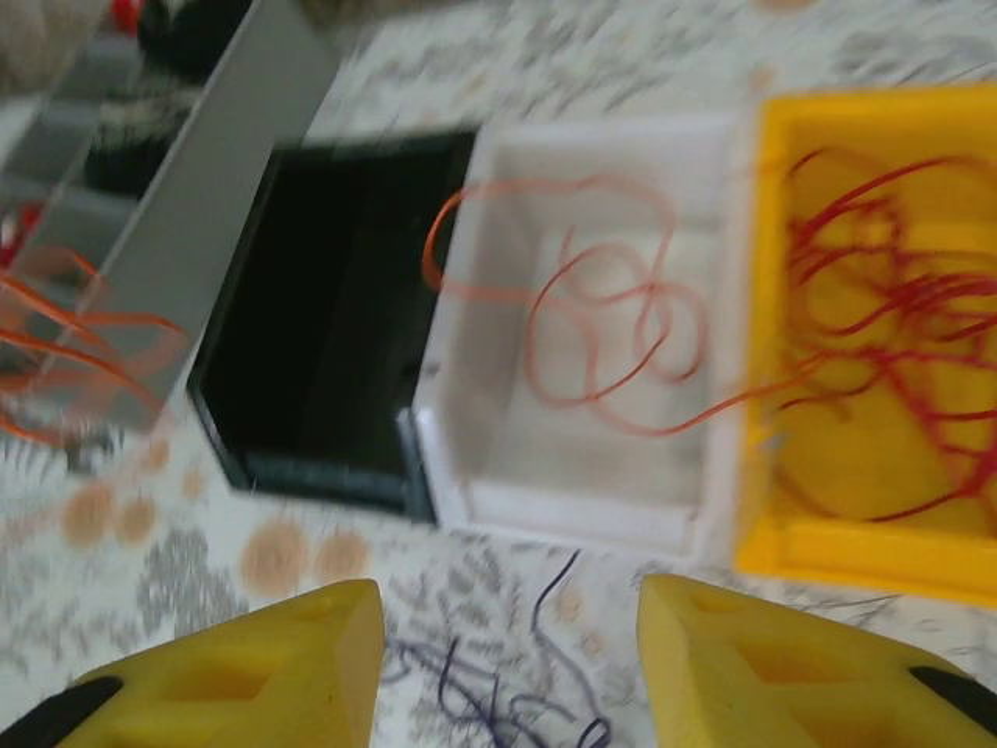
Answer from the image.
gap between jaw tips and the white bin located at column 600, row 505?
(A) 9.7 cm
(B) 14.8 cm
Answer: (B) 14.8 cm
I need to line up with the yellow bin located at column 826, row 546. How far sideways?
(A) 11.1 cm to the left
(B) 11.1 cm to the right
Answer: (B) 11.1 cm to the right
fingertips to the yellow bin located at column 826, row 546, forward component along the gripper's pointing direction only?
(A) 9.3 cm
(B) 17.1 cm
(C) 31.4 cm
(D) 57.7 cm
Answer: (A) 9.3 cm
